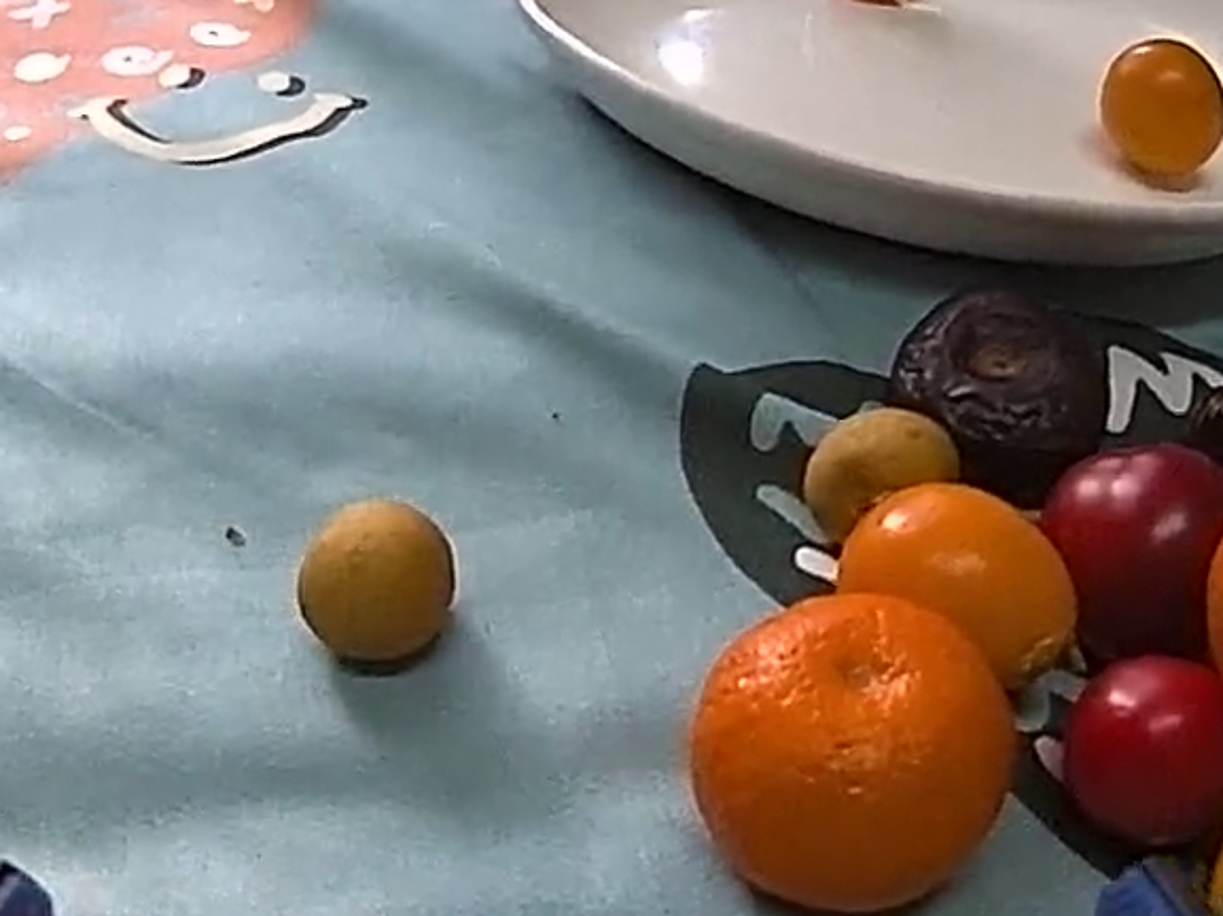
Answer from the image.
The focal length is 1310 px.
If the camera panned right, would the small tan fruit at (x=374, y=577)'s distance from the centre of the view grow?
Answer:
yes
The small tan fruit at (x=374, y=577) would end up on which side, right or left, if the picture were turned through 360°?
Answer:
left
